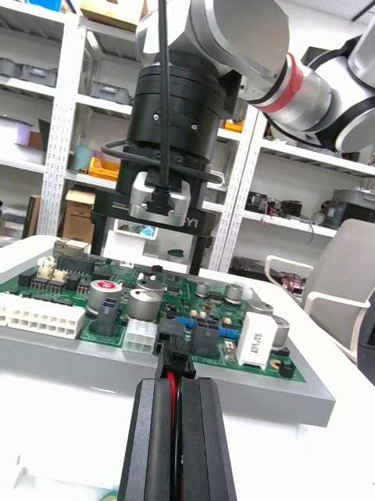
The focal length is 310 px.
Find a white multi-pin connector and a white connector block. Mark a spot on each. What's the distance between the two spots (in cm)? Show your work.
White multi-pin connector: pixel (17, 311), depth ≈ 14.5 cm
White connector block: pixel (138, 337), depth ≈ 14.8 cm
Gap in the image plane ≈ 5.9 cm
Depth gap = 14.8 - 14.5 = 0.3 cm
Total distance = √(gap in the image plane² + depth gap²) = √(5.9² + 0.3²) = 5.9 cm
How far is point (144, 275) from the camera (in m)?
0.264
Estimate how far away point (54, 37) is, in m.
2.401
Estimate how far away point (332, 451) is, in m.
0.314
